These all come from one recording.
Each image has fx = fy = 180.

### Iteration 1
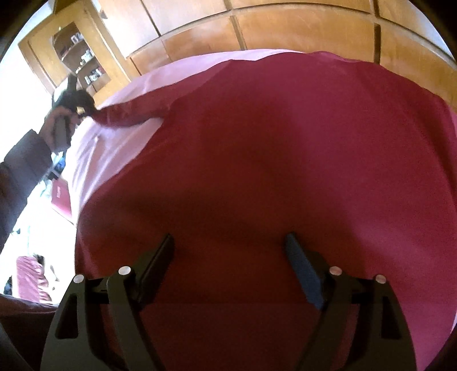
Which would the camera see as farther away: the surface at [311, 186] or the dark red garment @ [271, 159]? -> the dark red garment @ [271, 159]
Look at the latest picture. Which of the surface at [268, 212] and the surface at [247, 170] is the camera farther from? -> the surface at [247, 170]
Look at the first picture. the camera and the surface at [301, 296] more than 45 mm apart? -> yes

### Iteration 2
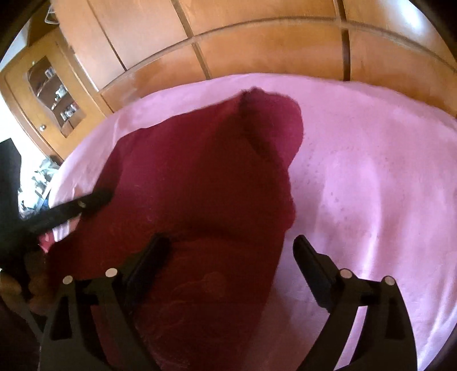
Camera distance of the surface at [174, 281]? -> about 90 mm
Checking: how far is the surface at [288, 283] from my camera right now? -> about 112 mm
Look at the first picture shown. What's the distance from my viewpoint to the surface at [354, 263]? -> about 84 mm
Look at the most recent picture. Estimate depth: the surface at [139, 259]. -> about 80 mm
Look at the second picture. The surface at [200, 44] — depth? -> about 352 mm
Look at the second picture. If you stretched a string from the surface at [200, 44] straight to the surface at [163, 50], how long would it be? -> about 141 mm
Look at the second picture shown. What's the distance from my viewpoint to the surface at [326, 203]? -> about 137 mm
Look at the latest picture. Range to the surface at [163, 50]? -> about 398 mm
